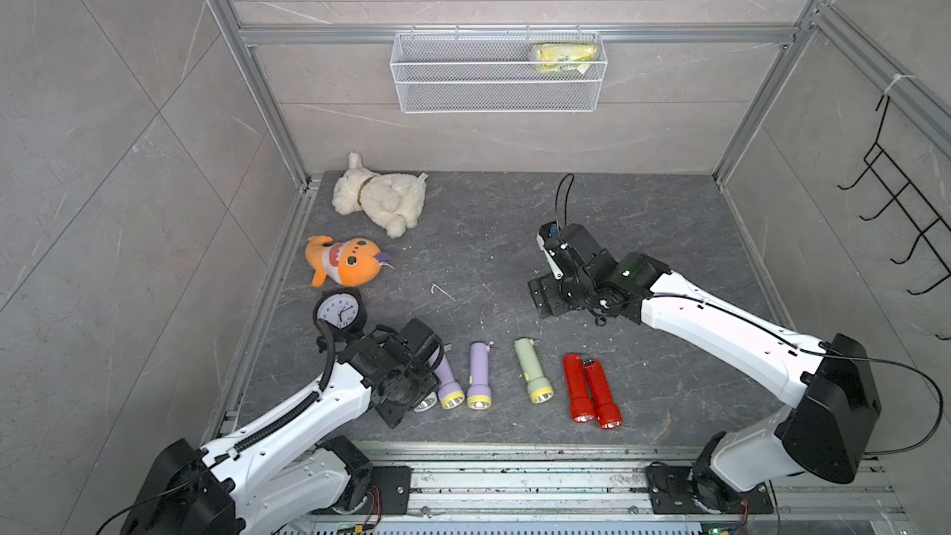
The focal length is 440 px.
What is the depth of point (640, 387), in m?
0.866
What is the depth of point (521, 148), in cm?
120.4
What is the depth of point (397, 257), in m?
1.073
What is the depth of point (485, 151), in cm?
119.3
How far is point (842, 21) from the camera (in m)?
0.833
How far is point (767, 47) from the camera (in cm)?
98.2
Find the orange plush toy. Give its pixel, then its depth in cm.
(355, 262), 95.2 cm
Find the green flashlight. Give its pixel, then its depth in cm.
(541, 391), 82.8 cm
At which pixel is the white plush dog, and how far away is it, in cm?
(393, 202), 103.5 cm
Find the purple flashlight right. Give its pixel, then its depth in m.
(480, 394), 0.821 m
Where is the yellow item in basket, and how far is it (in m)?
(578, 58), 0.864 m
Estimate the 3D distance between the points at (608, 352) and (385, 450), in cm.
47.4
